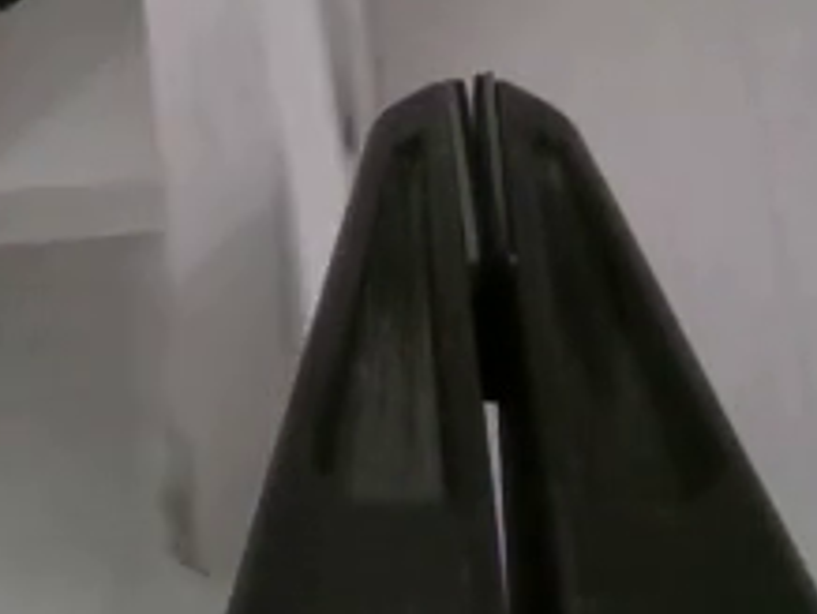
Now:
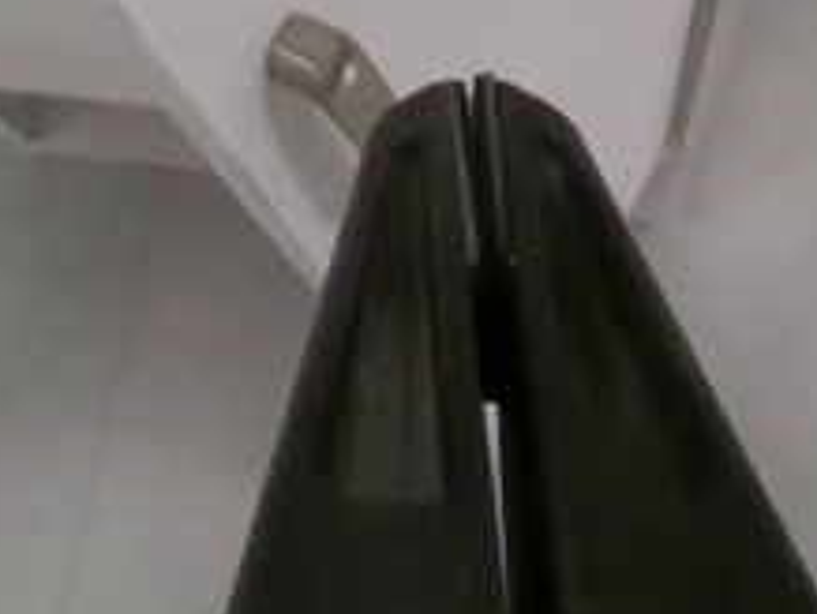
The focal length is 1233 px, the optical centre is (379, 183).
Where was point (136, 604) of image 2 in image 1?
out of view
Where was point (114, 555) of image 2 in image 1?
out of view
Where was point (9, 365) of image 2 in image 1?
out of view
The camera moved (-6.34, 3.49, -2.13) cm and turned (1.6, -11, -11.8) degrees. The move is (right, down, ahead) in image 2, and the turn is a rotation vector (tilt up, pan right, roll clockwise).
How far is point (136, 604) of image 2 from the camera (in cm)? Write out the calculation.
Match in image 1: out of view, so can't triangulate
Depth ≈ 97.2 cm
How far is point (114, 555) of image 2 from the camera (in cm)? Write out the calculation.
Match in image 1: out of view, so can't triangulate
Depth ≈ 98.7 cm
